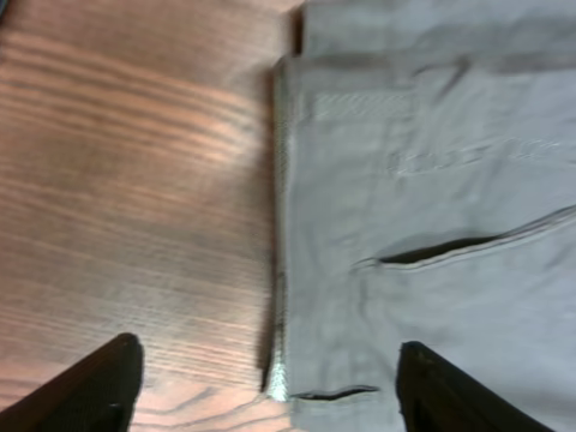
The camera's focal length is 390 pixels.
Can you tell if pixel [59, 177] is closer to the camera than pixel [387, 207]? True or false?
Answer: True
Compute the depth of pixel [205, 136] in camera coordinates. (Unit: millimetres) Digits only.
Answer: 190
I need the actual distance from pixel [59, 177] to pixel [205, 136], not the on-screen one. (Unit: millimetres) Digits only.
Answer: 74
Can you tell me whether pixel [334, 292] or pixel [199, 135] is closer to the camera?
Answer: pixel [199, 135]
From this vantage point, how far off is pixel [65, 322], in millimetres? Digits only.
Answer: 203
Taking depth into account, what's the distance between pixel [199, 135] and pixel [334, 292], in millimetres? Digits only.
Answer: 113
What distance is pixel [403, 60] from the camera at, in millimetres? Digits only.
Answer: 197
